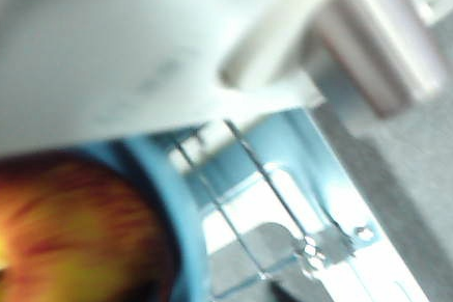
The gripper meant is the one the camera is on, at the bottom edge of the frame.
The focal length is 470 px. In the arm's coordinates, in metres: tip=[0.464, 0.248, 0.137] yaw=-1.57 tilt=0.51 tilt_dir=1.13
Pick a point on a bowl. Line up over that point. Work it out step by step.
Bowl: pixel (186, 267)
Spot straight below the gripper: (214, 292)
Error right in the picture ≈ -0.004 m
Error up in the picture ≈ 0.010 m
Picture right, in the arm's axes = (cos(yaw), sin(yaw)) = (cos(-1.57), sin(-1.57)) = (0.001, -1.000)
Picture up, in the arm's axes = (-sin(yaw), cos(yaw)) = (1.000, 0.001)
Move = error right × picture right + error up × picture up = -0.004 × (0.001, -1.000) + 0.010 × (1.000, 0.001) = (0.010, 0.004) m
New position = tip + move = (0.464, 0.248) + (0.010, 0.004) = (0.474, 0.252) m
Length of the move = √(0.010² + 0.004²) = 0.011 m
Lined up before moving (within 0.02 m)? 0.011 < 0.02, so yes
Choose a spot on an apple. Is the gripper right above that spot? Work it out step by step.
Apple: pixel (20, 267)
Spot straight below the gripper: (214, 292)
Error right in the picture ≈ -0.033 m
Error up in the picture ≈ 0.013 m
Picture right, in the arm's axes = (cos(yaw), sin(yaw)) = (cos(-1.57), sin(-1.57)) = (0.001, -1.000)
Picture up, in the arm's axes = (-sin(yaw), cos(yaw)) = (1.000, 0.001)
Move = error right × picture right + error up × picture up = -0.033 × (0.001, -1.000) + 0.013 × (1.000, 0.001) = (0.013, 0.033) m
New position = tip + move = (0.464, 0.248) + (0.013, 0.033) = (0.477, 0.281) m
Length of the move = √(0.013² + 0.033²) = 0.035 m
Lined up (within 0.02 m)? 0.035 ≥ 0.02, so no
